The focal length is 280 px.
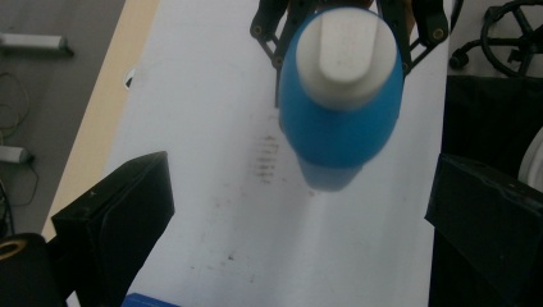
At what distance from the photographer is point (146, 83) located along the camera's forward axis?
0.483m

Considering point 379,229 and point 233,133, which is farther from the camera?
point 233,133

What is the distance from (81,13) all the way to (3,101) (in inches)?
23.43

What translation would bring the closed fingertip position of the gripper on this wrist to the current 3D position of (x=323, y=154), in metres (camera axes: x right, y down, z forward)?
(0.012, -0.007, 0.005)

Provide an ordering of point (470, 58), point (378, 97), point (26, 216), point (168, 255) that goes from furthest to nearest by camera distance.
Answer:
point (26, 216) > point (470, 58) > point (168, 255) > point (378, 97)

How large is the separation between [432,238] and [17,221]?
5.234 ft

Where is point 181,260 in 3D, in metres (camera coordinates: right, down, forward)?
(-0.131, 0.154, 0.400)

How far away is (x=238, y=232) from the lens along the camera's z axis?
39.6cm

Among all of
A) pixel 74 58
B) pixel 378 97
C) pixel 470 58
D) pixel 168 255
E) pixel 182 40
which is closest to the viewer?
pixel 378 97

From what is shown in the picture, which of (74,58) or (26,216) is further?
(74,58)

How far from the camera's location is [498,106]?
17.47 inches

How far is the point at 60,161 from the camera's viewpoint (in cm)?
125.3

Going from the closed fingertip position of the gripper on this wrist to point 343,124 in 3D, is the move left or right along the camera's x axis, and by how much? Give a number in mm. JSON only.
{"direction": "right", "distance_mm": 18}

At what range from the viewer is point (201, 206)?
414 mm

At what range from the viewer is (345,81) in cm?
8.5

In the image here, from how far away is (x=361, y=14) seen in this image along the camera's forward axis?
0.090 m

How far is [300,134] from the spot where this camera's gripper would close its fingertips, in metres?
0.017

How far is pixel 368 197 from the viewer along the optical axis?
38.1cm

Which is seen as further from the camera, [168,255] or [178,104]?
[178,104]

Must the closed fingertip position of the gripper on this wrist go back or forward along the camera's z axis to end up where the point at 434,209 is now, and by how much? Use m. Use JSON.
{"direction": "back", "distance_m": 0.024}

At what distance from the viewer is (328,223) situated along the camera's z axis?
1.249 ft

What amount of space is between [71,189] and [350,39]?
54.8 centimetres

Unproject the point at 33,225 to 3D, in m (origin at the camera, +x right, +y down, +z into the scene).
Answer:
(-1.036, 0.314, 1.201)

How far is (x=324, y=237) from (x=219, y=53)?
0.342 m

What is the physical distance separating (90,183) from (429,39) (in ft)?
1.717

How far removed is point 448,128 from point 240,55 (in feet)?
1.206

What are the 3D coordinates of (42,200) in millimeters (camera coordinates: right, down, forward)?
(-1015, 206, 1222)
